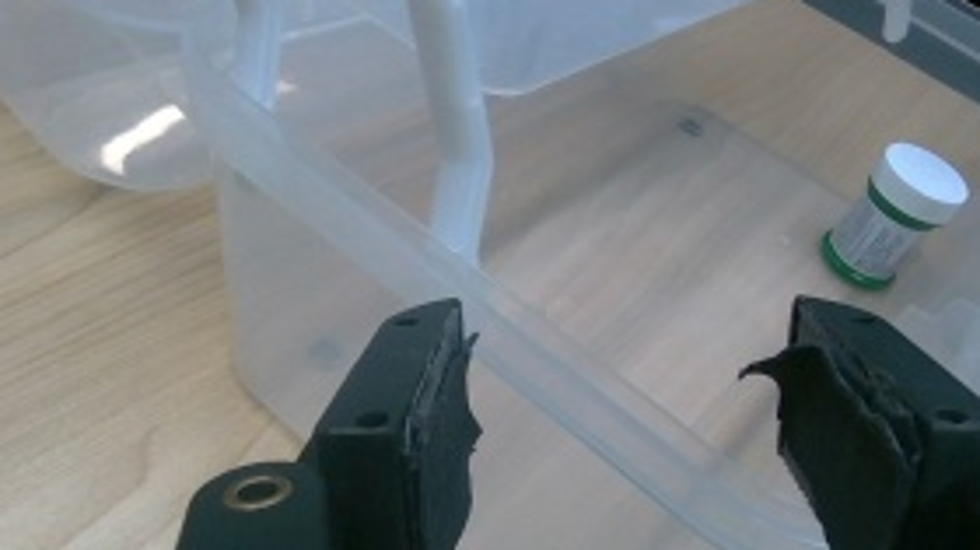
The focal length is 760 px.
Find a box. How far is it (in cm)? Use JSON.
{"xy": [684, 152], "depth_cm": 39.1}
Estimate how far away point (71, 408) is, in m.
0.212
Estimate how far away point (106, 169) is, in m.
0.233
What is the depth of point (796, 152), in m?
0.426
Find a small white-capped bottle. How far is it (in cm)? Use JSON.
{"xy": [915, 194], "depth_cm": 31.9}
